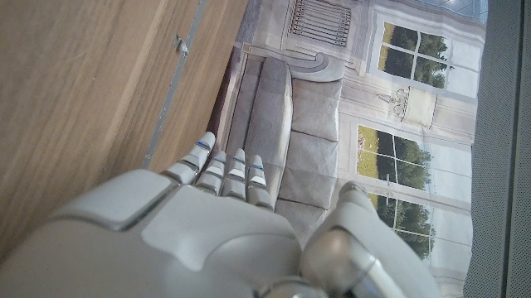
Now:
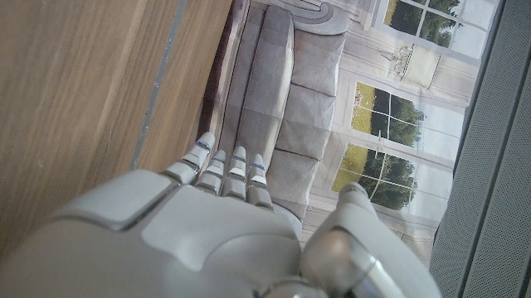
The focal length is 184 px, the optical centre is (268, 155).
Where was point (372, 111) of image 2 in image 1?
[376, 154]
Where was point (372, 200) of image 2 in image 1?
hidden
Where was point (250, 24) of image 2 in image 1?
[248, 75]
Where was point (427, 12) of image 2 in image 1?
[418, 58]
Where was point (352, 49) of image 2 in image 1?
[349, 93]
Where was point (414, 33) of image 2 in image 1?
[408, 76]
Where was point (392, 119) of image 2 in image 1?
[398, 161]
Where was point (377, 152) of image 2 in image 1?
[387, 198]
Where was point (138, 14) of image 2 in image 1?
[126, 93]
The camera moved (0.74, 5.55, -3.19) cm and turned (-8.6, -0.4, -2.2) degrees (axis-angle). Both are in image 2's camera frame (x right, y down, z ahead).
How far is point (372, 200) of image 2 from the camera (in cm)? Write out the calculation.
Same point in image 1: hidden, so can't triangulate
Depth by eye ~ 59.7 cm
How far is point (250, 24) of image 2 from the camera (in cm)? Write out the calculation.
Same point in image 1: (248, 75)
Lens distortion: small, but non-square pixels can throw off triangulation
Depth by eye ~ 54.6 cm
